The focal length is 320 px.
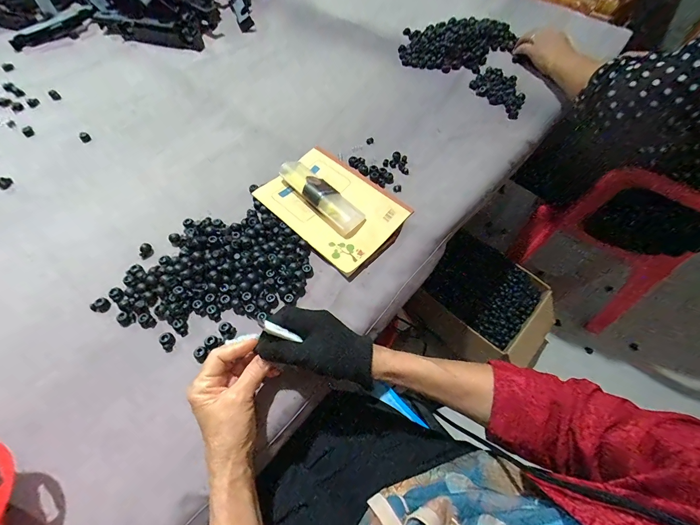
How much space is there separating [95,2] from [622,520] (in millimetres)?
1328

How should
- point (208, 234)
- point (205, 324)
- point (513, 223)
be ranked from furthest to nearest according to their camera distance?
1. point (513, 223)
2. point (208, 234)
3. point (205, 324)

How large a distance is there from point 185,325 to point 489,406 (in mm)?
364

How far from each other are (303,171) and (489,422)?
1.387 feet

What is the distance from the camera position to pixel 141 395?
0.354 metres

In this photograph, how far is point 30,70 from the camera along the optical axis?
727 mm

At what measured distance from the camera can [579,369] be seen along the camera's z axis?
966mm

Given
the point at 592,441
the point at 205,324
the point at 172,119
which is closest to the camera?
the point at 592,441

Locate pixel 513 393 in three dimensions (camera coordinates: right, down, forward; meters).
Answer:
(0.168, 0.135, 0.330)

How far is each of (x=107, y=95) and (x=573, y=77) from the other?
933 mm

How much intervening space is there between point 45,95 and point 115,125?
21.0 cm

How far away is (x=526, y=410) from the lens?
12.69 inches

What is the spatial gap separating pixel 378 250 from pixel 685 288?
4.035 ft

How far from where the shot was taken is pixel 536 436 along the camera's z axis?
0.316 metres

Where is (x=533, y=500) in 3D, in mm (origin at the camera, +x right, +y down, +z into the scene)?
(168, 218, 294)

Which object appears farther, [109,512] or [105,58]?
[105,58]

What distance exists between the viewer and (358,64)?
2.311ft

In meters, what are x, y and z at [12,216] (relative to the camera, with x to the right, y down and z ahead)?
(-0.548, -0.075, 0.520)

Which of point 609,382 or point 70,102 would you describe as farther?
point 609,382

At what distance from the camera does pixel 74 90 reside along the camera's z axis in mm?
669

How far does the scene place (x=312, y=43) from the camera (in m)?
0.771

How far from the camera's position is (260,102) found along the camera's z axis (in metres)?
0.584

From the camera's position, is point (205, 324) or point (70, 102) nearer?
point (205, 324)
